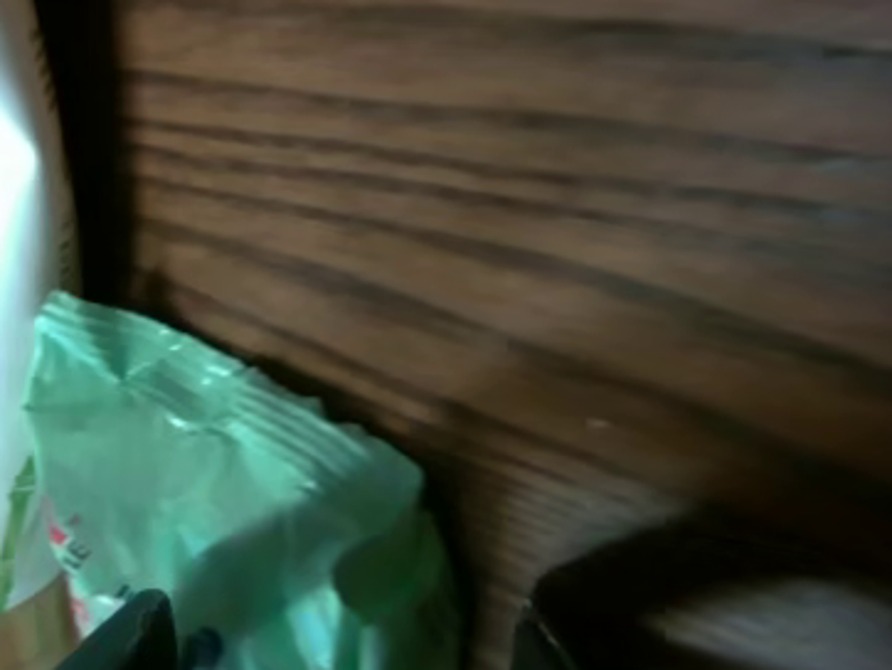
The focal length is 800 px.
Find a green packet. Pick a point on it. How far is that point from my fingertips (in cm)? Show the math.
Where the fingertips would meet: pixel (341, 636), depth: about 9.5 cm
Green packet: pixel (232, 503), depth: about 9.6 cm
Ahead = object depth - fingertip depth = 9.6 - 9.5 = 0.1 cm
Right of the fingertips: about -1.3 cm
Down from the fingertips: about -1.6 cm
Straight-line distance = sqrt(ahead^2 + right^2 + down^2) = sqrt(0.1^2 + (-1.3)^2 + (-1.6)^2) = 2.1 cm
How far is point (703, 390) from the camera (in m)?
0.073
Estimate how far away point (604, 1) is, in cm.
6.6
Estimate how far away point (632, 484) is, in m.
0.081
